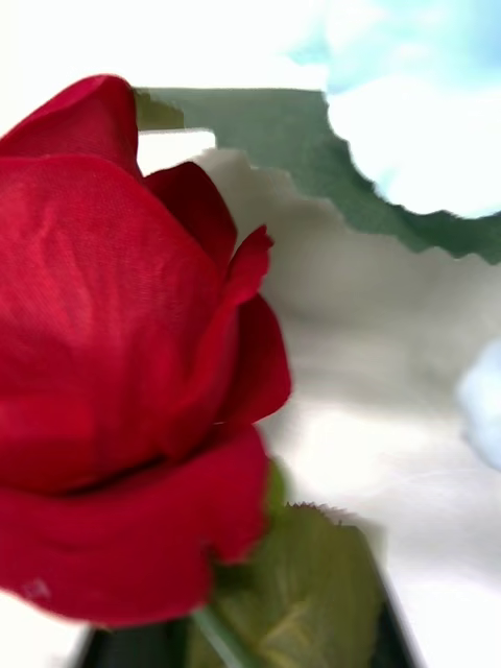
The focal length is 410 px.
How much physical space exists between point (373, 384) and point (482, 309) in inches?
1.40

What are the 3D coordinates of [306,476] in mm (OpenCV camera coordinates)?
(15, 37, 105)

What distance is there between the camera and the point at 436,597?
0.334ft

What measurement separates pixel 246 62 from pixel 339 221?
5.4 centimetres

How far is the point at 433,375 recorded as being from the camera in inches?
4.20

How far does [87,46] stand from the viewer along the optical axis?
4.64 inches

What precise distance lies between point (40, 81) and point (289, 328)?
10.1 cm

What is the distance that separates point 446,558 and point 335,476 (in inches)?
1.36

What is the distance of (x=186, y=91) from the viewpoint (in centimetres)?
11.6

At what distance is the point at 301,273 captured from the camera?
110 millimetres

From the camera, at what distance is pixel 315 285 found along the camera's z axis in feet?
0.36

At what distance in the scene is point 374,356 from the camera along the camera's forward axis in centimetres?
10.8

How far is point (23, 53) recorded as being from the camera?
0.388ft

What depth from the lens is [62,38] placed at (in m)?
0.12

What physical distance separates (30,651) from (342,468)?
9.2 centimetres

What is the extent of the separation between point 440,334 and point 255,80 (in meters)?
0.09

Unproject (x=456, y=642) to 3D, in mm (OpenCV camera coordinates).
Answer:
(52, 77, 101)

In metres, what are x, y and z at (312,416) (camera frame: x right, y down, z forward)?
(0.017, 0.022, 0.107)
